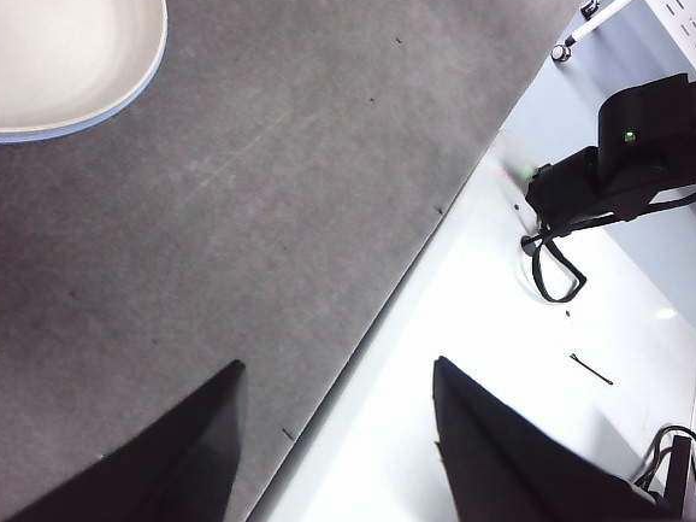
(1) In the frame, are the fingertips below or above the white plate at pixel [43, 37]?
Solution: below
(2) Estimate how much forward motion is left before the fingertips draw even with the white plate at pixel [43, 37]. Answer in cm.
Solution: 20.8
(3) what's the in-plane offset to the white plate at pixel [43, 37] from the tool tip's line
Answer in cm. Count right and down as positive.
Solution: -16.0, -7.1
